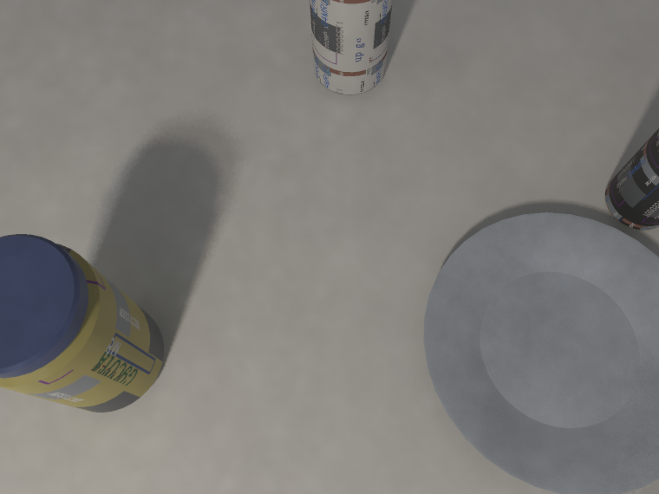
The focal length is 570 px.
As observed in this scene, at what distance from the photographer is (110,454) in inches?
15.80

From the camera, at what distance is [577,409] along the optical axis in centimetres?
40.4

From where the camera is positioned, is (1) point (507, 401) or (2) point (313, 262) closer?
(1) point (507, 401)

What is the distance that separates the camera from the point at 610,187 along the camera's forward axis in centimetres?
45.8

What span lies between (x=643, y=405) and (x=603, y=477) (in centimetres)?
6.3

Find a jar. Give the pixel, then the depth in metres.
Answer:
[64, 328], 0.285 metres

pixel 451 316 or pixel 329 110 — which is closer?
pixel 451 316

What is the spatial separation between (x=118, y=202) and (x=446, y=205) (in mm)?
275

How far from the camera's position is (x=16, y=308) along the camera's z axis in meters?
0.288

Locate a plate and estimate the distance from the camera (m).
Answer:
[559,353], 0.419 m

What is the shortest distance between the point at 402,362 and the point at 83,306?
9.02 inches

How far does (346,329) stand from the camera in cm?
43.3

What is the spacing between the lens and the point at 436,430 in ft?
1.325

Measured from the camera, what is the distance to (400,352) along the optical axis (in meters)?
0.426

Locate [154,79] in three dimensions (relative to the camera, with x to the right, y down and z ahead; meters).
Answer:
(-0.161, -0.155, 0.525)

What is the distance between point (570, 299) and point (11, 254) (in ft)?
1.245

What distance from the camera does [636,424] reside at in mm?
395

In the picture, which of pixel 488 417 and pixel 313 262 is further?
pixel 313 262

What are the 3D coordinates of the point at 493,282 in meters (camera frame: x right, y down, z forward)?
(0.127, 0.027, 0.438)
